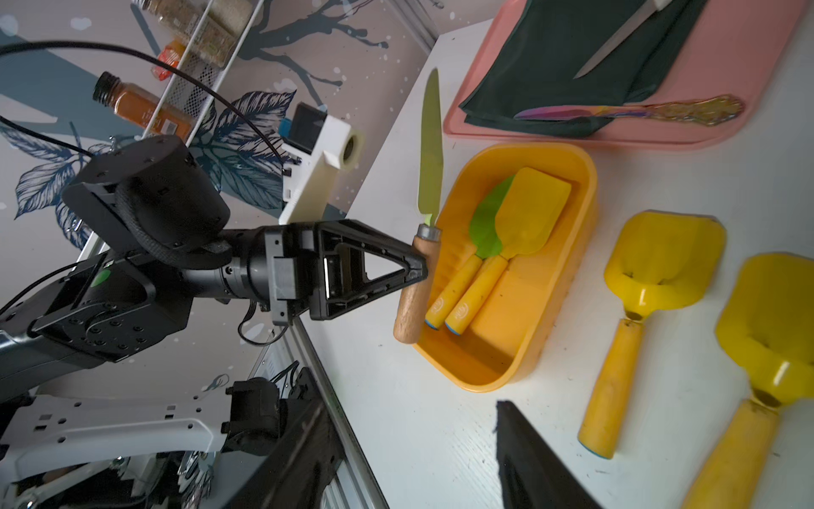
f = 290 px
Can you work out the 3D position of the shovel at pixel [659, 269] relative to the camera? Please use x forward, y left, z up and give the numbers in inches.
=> (9.1, -8.0, -0.5)
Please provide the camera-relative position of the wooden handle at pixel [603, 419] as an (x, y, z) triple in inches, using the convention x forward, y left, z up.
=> (8.7, -6.0, -4.8)
